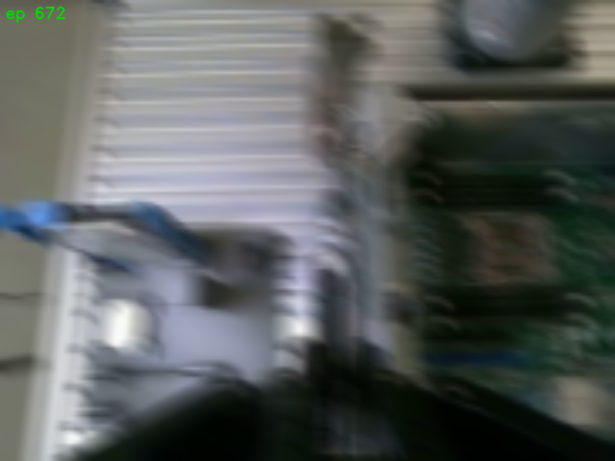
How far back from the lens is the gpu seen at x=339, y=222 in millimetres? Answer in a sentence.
The gpu seen at x=339, y=222 sits about 168 mm away.
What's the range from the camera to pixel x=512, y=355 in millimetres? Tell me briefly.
Around 388 mm.
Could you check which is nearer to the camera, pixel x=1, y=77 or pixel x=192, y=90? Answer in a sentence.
That would be pixel x=192, y=90.
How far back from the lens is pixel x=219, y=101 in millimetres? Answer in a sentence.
That's 484 mm.
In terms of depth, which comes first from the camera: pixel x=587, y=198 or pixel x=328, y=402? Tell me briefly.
Looks like pixel x=328, y=402.
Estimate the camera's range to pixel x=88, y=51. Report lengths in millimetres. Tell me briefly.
503 mm or so.
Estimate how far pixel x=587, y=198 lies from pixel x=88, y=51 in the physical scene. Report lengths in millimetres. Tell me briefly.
About 648 mm, straight-line.
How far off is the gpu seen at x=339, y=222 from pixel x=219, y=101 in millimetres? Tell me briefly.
Roughly 378 mm in a straight line.
